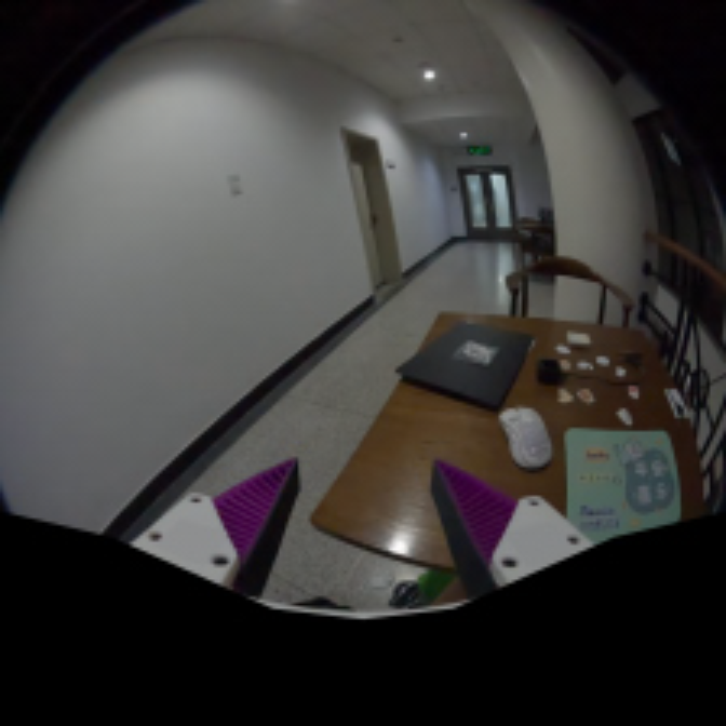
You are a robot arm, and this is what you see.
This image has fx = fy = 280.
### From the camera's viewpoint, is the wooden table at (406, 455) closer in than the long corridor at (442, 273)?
Yes

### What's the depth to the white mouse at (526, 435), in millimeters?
It's about 358 millimeters away.

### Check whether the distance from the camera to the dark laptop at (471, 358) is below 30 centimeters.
No

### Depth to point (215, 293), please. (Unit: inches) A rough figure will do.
The depth is 60 inches.

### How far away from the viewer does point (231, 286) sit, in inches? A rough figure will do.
Depth: 64 inches.

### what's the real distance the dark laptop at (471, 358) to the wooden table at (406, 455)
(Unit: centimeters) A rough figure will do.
Estimated: 29 centimeters.

